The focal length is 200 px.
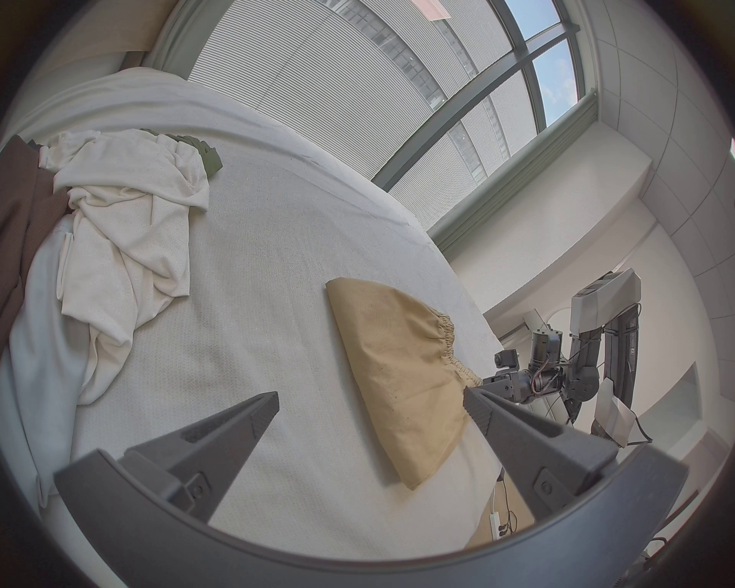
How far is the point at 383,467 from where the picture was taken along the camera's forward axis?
159 mm

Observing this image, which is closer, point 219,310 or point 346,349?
point 219,310

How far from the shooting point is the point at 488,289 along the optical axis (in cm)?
176.8

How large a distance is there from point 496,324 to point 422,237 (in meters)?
1.784

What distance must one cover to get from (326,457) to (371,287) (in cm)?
20.8

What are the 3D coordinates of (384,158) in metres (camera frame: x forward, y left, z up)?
(1.233, -0.118, 0.960)

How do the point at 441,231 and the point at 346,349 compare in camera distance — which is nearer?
the point at 346,349

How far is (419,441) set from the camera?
159 mm

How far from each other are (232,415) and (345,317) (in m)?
0.175

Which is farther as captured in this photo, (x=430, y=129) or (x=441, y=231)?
(x=441, y=231)

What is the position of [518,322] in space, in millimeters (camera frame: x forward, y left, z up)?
(1939, -1751, -330)

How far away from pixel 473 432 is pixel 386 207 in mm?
921

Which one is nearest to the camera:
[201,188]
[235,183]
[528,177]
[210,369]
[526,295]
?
[210,369]

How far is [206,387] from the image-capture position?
112 mm

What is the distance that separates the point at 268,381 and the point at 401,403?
12.5 cm

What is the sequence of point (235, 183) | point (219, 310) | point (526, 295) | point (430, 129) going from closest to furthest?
1. point (219, 310)
2. point (235, 183)
3. point (430, 129)
4. point (526, 295)

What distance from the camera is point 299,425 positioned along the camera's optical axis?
14.1 centimetres

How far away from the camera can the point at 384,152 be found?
118.9 centimetres

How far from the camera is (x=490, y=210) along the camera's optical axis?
1.665 meters

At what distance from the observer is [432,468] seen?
0.143 metres

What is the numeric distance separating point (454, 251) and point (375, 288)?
2003mm

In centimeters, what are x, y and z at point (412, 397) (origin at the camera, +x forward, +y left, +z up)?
(18.9, -4.6, -10.7)

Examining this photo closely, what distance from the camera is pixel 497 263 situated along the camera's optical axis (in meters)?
1.716
